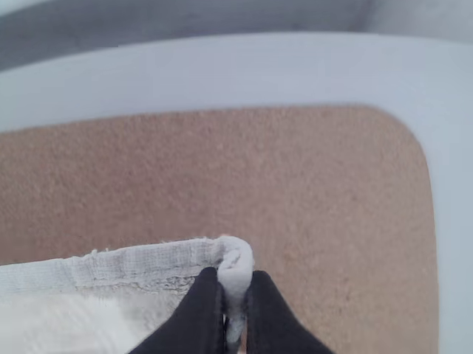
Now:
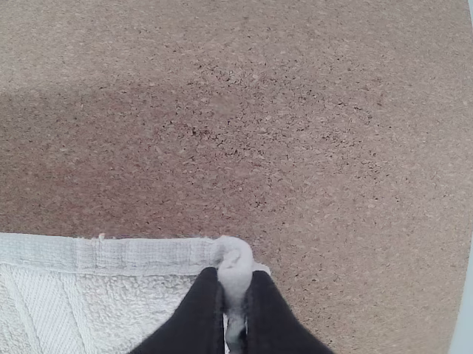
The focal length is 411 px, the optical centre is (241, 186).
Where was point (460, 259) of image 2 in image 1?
out of view
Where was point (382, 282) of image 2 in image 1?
out of view
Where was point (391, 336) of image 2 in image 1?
out of view
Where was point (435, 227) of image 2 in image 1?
out of view
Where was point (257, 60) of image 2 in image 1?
hidden
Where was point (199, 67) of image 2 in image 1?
hidden
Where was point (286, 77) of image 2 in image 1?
hidden
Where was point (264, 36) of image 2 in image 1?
hidden
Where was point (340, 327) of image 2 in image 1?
out of view
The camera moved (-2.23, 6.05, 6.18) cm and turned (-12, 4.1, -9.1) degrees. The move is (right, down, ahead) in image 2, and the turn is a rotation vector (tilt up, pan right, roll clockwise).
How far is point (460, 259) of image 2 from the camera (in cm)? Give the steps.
Match in image 1: out of view, so can't triangulate
Depth ≈ 16.2 cm
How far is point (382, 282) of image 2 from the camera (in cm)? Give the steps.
Match in image 1: out of view, so can't triangulate
Depth ≈ 15.8 cm
